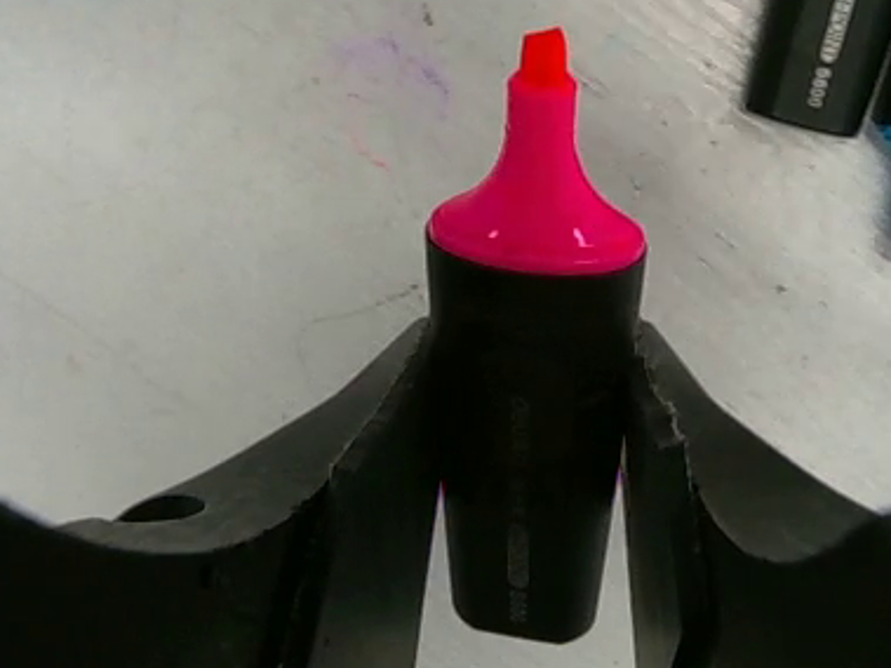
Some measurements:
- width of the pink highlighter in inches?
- 1.2 in.
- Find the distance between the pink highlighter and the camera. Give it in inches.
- 4.7 in.
